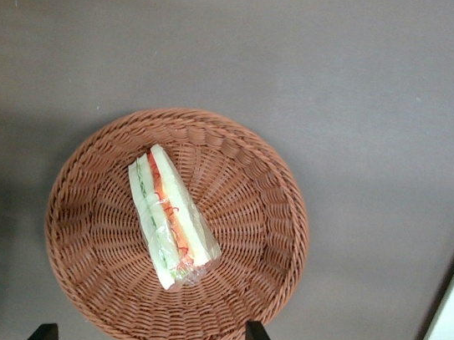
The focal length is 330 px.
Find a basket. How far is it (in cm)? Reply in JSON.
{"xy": [89, 246], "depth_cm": 40.7}
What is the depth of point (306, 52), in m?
0.361
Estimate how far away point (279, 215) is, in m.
0.372
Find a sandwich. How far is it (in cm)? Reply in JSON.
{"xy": [170, 217], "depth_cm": 31.5}
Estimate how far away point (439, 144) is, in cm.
38.4
